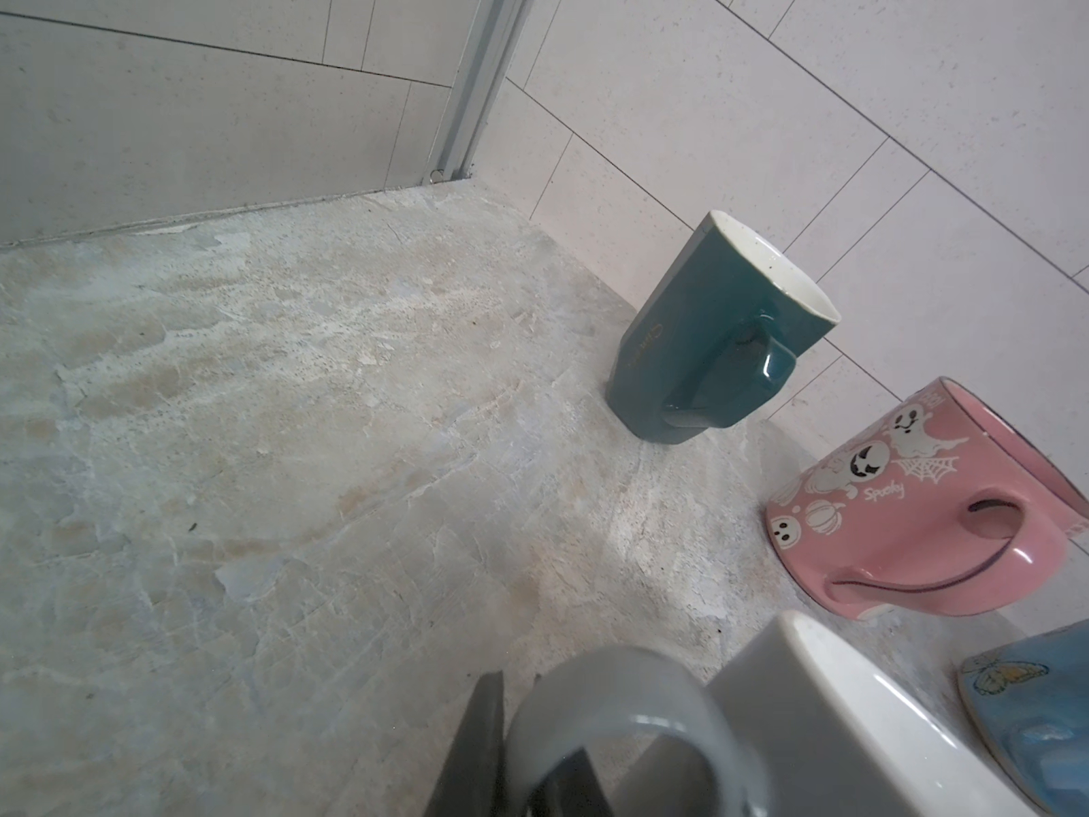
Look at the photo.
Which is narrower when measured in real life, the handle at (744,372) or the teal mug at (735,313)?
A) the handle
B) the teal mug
A)
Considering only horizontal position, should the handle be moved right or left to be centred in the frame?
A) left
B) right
A)
